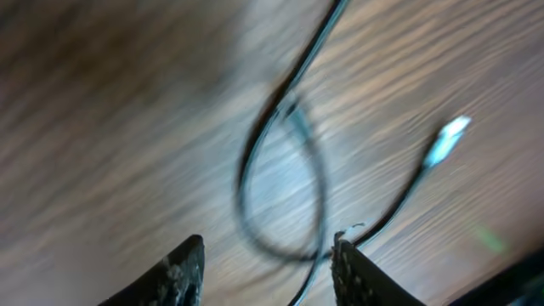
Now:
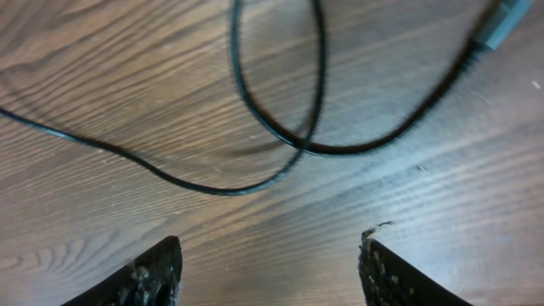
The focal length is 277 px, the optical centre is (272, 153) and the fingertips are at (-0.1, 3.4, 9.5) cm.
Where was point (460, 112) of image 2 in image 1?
[418, 197]
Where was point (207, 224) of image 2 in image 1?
out of view
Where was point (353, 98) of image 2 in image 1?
[348, 210]
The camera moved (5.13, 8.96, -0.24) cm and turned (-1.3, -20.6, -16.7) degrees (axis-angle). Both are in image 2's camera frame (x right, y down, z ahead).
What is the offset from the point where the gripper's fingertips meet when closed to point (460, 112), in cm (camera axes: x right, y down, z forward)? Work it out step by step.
In image 1: (418, 197)
Lens distortion: small
Corrected for the turn = (418, 197) rotated by (1.3, 20.6, 16.7) degrees = (553, 273)
Shift in y = 273 - 112 = 161 px
Pixels from centre = 273 - 153 = 120 px
Depth = (focal length * move down - pixels from centre * move ahead) / shift = (277 * 8.96 - 120 * (-0.24)) / 161 = (2481.92 - (-28.8)) / 161 = 2510.72 / 161 = 15.6 cm
Right of the camera = (x - centre x) * depth / focal length = (460 - 272) * 15.6 / 277 = 10.6 cm
Down from the camera = (y - centre y) * depth / focal length = (112 - 153) * 15.6 / 277 = -2.3 cm
From the fingertips = (right, down, depth) - fingertips = (10.6, -2.3, 15.6) - (-0.1, 3.4, 9.5) = (10.7, -5.7, 6.1) cm
Would closing now pinch that exact spot? no
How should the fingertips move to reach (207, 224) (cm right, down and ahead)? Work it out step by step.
In image 1: out of view, so can't triangulate
Depth: about 24.6 cm
Right of the camera = (x - centre x) * depth / focal length = (207 - 272) * 24.6 / 277 = -5.8 cm
Down from the camera = (y - centre y) * depth / focal length = (224 - 153) * 24.6 / 277 = 6.3 cm
From the fingertips = (right, down, depth) - fingertips = (-5.8, 6.3, 24.6) - (-0.1, 3.4, 9.5) = (-5.7, 2.9, 15.1) cm
Would closing now pinch that exact spot? no
